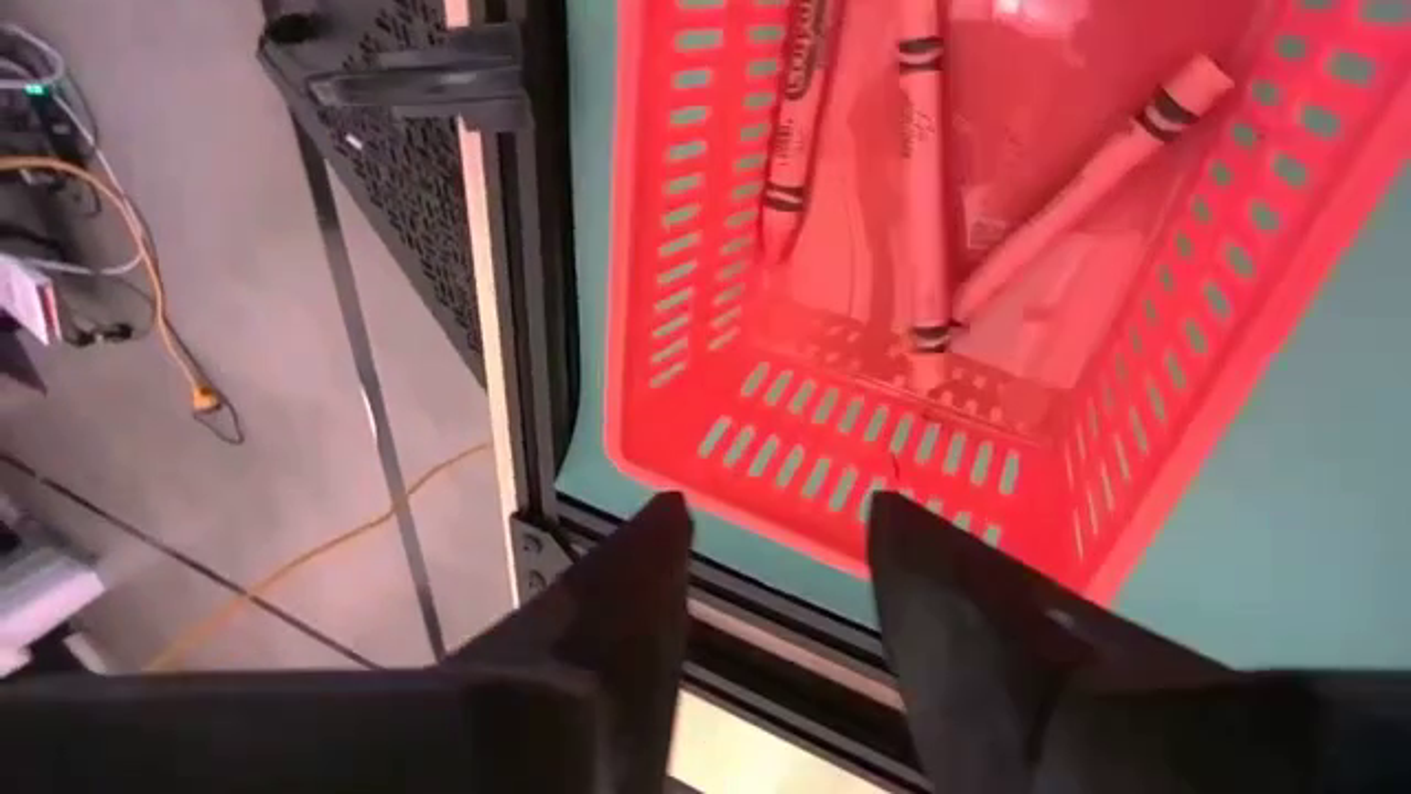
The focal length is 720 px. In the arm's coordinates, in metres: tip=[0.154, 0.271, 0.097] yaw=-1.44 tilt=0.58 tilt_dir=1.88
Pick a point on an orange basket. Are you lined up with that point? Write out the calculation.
Orange basket: pixel (728, 331)
Where the gripper would land: (950, 348)
Gap right in the image ≈ -0.061 m
Gap up in the image ≈ -0.006 m (as if seen from straight overhead; perspective puts the point's pixel above the landing spot)
Image right, in the arm's axes = (cos(yaw), sin(yaw)) = (cos(-1.44), sin(-1.44)) = (0.130, -0.991)
Image up, in the arm's axes = (-sin(yaw), cos(yaw)) = (0.991, 0.130)
Move = gap right × image right + gap up × image up = -0.061 × (0.130, -0.991) + (-0.006) × (0.991, 0.130) = (-0.014, 0.060) m
New position = tip + move = (0.154, 0.271) + (-0.014, 0.060) = (0.140, 0.331) m
Length of the move = √((-0.014)² + 0.060²) = 0.062 m
Lined up (within 0.02 m)? 0.062 ≥ 0.02, so no
